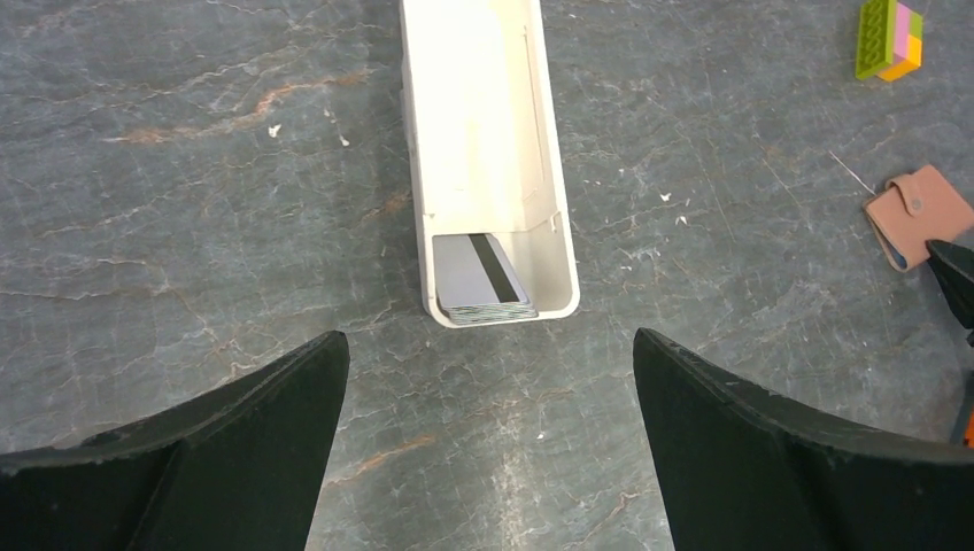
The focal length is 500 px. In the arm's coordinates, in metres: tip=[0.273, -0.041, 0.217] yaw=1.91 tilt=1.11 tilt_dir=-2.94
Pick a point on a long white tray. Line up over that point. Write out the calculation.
Long white tray: pixel (478, 111)
Where the gripper would land: (412, 364)
Offset right in the picture: about 0.045 m
Offset up in the picture: about 0.193 m
Picture right, in the arm's axes = (cos(yaw), sin(yaw)) = (cos(1.91), sin(1.91)) = (-0.333, 0.943)
Picture up, in the arm's axes = (-sin(yaw), cos(yaw)) = (-0.943, -0.333)
Move = offset right * picture right + offset up * picture up = 0.045 * (-0.333, 0.943) + 0.193 * (-0.943, -0.333) = (-0.197, -0.022) m
New position = tip + move = (0.273, -0.041) + (-0.197, -0.022) = (0.076, -0.063) m
Length of the move = sqrt((-0.197)^2 + (-0.022)^2) = 0.198 m
Already lined up (within 0.02 m)? 0.198 >= 0.02, so no
